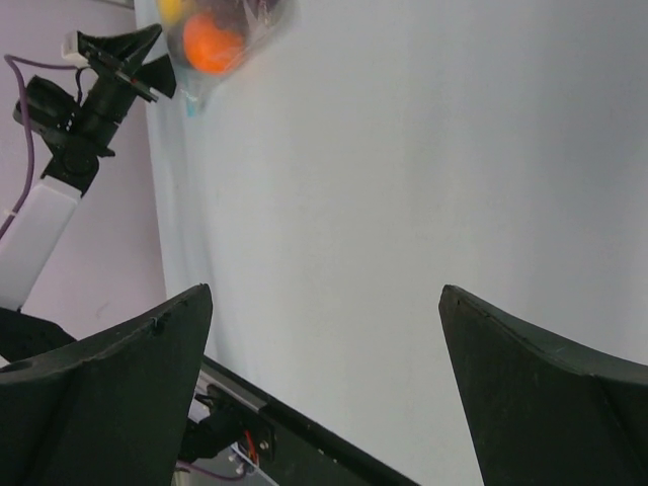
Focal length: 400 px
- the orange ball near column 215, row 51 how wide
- Roughly 8.3 cm.
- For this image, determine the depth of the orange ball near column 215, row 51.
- Roughly 51.5 cm.
